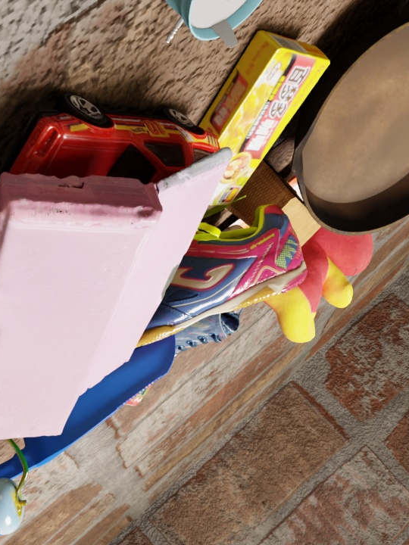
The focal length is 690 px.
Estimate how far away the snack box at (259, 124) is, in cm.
56.3
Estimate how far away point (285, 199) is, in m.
0.680
